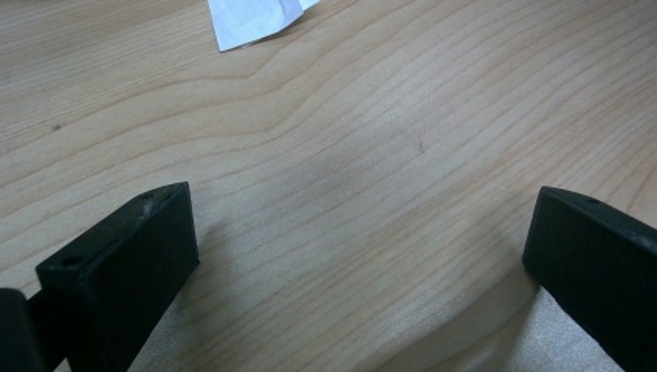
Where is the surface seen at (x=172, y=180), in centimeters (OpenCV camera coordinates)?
(-4.9, -0.2, 10.6)

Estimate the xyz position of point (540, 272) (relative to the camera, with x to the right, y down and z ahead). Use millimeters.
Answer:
(54, 22, 85)

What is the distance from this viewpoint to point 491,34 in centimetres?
13.4

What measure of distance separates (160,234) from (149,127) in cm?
5.9

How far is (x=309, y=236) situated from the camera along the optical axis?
99mm

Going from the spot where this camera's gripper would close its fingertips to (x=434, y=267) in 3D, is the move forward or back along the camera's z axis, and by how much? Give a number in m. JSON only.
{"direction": "back", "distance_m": 0.018}

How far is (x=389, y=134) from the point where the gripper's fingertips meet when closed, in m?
0.027

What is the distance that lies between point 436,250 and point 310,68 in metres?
0.078

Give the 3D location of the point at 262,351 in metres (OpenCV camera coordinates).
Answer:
(-0.017, 0.042, 0.086)

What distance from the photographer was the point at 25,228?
0.327 ft

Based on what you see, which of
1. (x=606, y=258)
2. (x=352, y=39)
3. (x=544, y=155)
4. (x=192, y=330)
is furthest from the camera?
(x=352, y=39)

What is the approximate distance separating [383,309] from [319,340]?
0.74 inches

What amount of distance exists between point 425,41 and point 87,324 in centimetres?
13.6

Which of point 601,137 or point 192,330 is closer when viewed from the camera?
point 192,330

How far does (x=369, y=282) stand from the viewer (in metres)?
0.094

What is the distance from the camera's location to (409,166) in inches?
4.28

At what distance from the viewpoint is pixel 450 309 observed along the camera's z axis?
0.091 m

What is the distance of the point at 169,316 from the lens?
8.9cm

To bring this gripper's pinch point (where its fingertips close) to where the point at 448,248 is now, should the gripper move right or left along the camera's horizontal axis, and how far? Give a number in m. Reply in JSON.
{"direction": "right", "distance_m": 0.025}

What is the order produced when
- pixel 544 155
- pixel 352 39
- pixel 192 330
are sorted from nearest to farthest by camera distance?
pixel 192 330, pixel 544 155, pixel 352 39

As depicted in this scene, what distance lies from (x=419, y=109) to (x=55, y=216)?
0.122 metres

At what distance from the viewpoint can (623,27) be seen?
136 millimetres

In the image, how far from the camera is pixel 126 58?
0.419ft

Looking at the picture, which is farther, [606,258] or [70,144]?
[70,144]

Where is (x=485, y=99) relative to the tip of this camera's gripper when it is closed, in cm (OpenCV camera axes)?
(4.7, -3.8, 0.7)

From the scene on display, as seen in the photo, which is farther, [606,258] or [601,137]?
[601,137]

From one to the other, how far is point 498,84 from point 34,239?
0.525 feet
